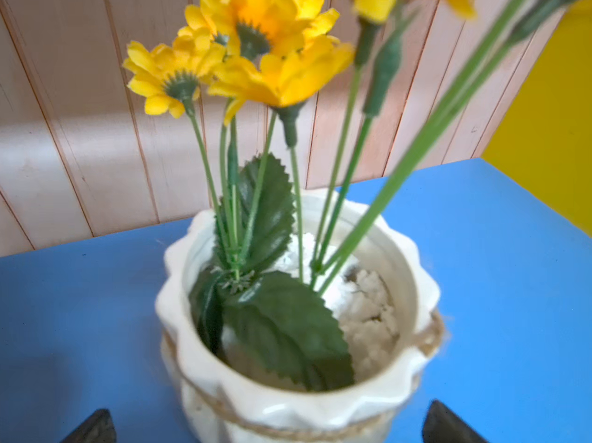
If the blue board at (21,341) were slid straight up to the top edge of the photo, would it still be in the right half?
no
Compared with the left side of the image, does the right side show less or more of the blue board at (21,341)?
less
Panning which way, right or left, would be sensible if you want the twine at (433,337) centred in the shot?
right
